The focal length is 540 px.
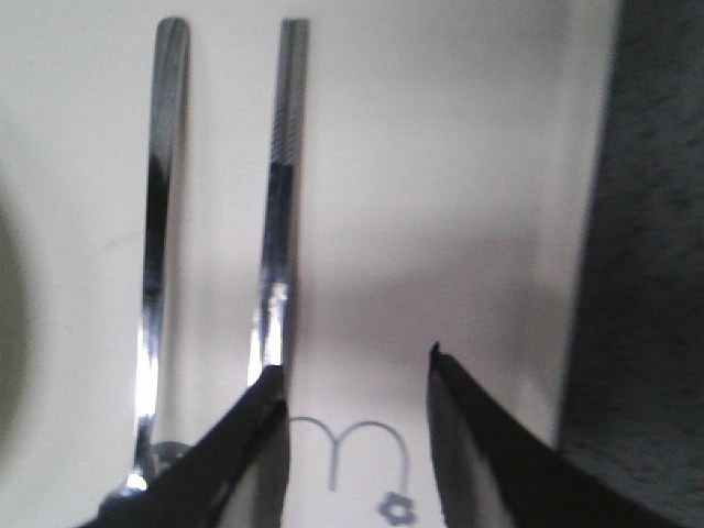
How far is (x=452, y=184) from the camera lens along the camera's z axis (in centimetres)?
15.8

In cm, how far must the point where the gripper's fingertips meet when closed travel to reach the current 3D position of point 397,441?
5.8

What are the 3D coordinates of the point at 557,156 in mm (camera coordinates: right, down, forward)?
(58, -26, 153)

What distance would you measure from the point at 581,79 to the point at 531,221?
40mm

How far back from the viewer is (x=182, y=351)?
0.570 feet

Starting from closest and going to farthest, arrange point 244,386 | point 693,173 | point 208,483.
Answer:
1. point 208,483
2. point 693,173
3. point 244,386

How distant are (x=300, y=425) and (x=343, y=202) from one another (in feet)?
0.233

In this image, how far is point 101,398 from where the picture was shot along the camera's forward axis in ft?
0.586

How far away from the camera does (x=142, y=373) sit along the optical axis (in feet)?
0.571

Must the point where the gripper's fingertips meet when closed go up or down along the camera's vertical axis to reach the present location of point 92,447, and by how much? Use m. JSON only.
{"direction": "down", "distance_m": 0.033}

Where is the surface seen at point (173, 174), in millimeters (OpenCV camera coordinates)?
(-55, -24, 169)

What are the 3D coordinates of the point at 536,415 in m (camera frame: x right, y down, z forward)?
(0.055, 0.048, 0.160)

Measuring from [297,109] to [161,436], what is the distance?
11.3 centimetres

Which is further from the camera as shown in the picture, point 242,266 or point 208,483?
point 242,266

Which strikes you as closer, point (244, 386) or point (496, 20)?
point (496, 20)

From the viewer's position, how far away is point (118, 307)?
175mm

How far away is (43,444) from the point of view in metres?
0.183

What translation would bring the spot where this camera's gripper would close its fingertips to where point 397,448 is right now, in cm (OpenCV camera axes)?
(1.2, 2.9, 5.1)

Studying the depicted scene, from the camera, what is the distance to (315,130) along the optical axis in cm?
16.2

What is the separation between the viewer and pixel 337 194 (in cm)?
16.3

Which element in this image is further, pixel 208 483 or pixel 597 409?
pixel 597 409

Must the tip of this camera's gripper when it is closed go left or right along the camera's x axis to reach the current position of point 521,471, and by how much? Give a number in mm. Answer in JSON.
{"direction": "right", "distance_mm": 20}

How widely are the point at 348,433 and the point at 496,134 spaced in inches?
3.95

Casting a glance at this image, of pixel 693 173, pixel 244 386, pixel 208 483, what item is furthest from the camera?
pixel 244 386

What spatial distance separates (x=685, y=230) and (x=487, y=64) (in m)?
0.072

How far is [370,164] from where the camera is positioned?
0.527 ft
